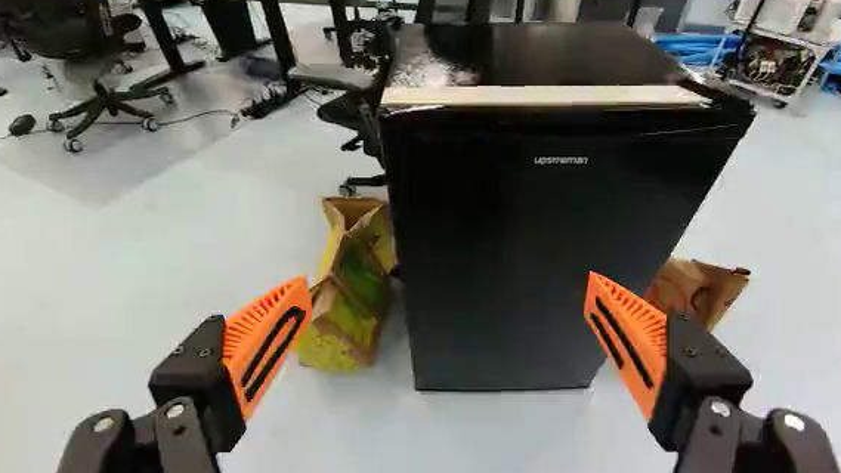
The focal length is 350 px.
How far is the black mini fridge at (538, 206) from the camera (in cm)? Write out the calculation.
Actual size ≈ 44.3 cm
Edge pixels: (392, 206), (696, 206)
Size in pixels = 696 - 392 = 304 px
Distance = focal length * actual size / size in pixels = 350 * 44.3 / 304 = 51.0 cm
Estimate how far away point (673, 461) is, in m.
0.791
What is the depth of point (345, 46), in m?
2.470
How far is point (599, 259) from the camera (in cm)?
58.2
